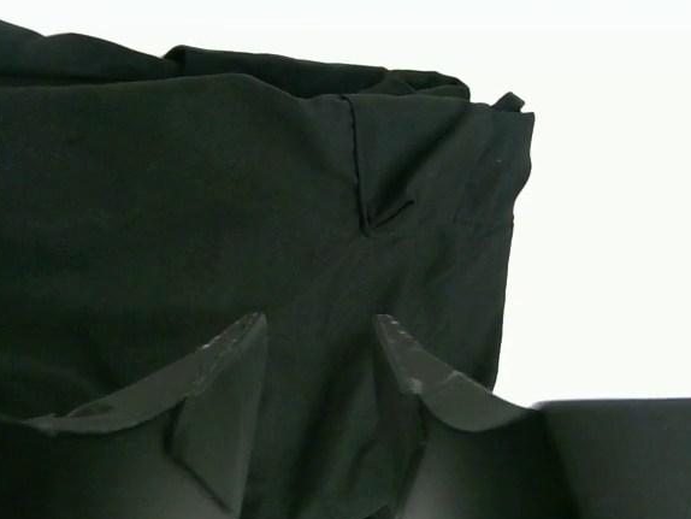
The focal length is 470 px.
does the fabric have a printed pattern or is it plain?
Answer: it's plain, with just some seams and folds showing.
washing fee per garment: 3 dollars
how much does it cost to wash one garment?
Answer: it costs 3 dollars per garment.
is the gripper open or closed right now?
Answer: the gripper is open, with a gap between its two fingers.
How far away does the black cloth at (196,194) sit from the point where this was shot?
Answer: 18.6 cm
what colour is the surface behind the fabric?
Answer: the surface is white.
